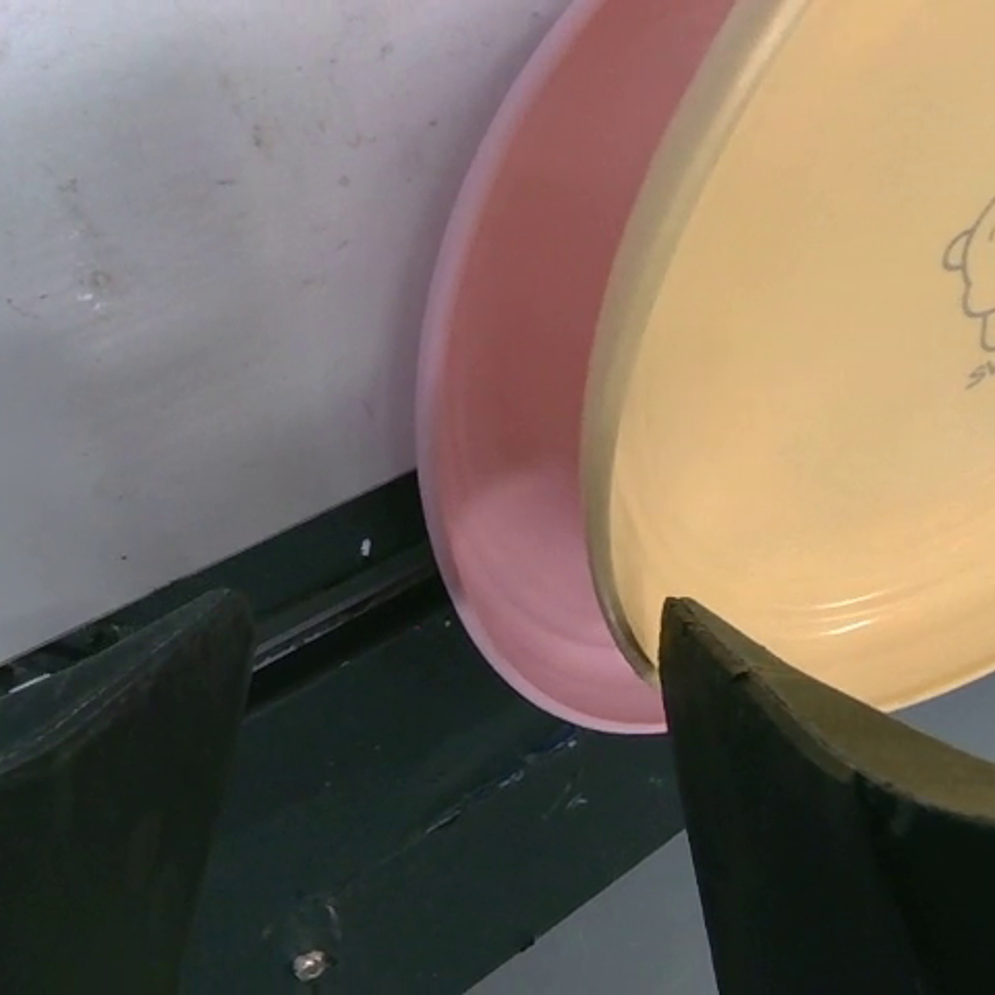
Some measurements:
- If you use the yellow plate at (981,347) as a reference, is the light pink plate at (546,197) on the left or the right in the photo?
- left
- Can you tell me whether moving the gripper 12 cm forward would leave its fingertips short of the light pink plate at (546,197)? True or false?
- false
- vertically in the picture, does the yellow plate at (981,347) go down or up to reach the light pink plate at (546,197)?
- up
